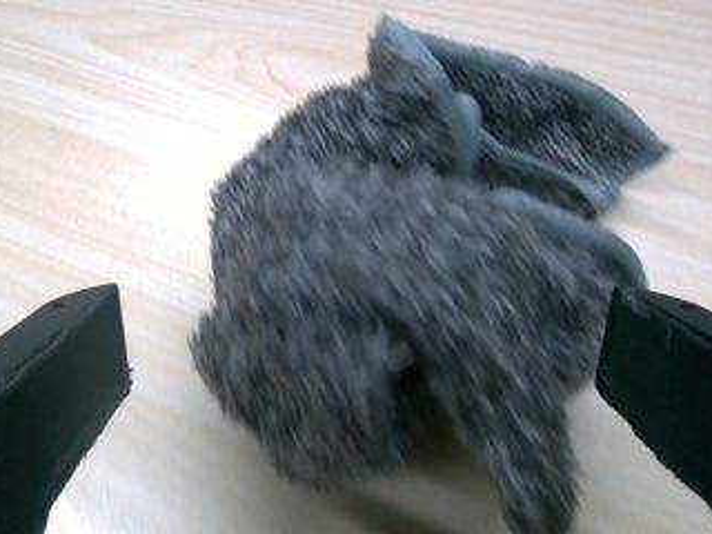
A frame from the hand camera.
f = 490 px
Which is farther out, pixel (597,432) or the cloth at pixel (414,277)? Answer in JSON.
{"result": "pixel (597,432)"}
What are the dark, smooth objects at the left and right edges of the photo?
Gripper fingers
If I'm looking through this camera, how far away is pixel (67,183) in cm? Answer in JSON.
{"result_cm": 18.2}
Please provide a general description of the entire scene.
A crumpled, fuzzy grey cloth with a smooth edging rests on a pale surface with a wood-grain pattern. Two dark gripper fingers are visible at the left and right edges of the view. Nothing else is apparent on the surface.
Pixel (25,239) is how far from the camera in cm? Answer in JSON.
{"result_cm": 17.0}
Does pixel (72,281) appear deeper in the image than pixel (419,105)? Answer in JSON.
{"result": true}
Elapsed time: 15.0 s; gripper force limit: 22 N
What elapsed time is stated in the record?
The stated elapsed time is 15.0 s.
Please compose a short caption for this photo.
A rumpled item lies between two gripper fingers on a light wood-grain surface.
